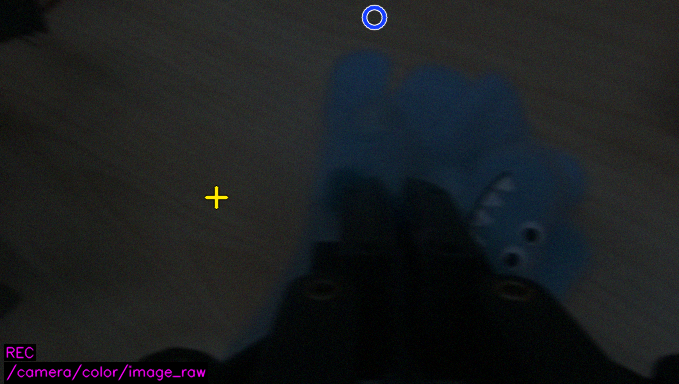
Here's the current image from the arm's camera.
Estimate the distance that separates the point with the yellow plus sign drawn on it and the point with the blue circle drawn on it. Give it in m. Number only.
0.105
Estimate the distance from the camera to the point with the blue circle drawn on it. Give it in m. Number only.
0.203
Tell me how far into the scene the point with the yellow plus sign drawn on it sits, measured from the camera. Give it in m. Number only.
0.173
